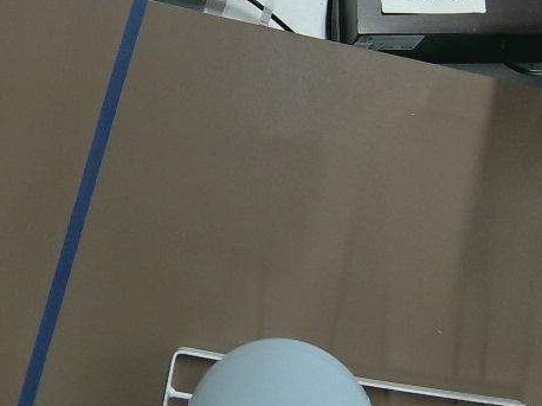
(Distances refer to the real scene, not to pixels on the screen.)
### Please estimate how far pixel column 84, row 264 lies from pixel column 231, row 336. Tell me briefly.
Best guess: 10.8 centimeters.

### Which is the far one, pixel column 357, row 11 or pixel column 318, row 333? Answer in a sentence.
I think pixel column 357, row 11.

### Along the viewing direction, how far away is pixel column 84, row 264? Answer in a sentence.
It's roughly 35.5 centimeters from the lens.

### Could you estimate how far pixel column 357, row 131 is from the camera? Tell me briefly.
Roughly 37.4 centimeters.

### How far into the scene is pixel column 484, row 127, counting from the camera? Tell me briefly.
37.9 centimeters from the camera.

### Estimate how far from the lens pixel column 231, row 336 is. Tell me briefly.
Maybe 35.7 centimeters.

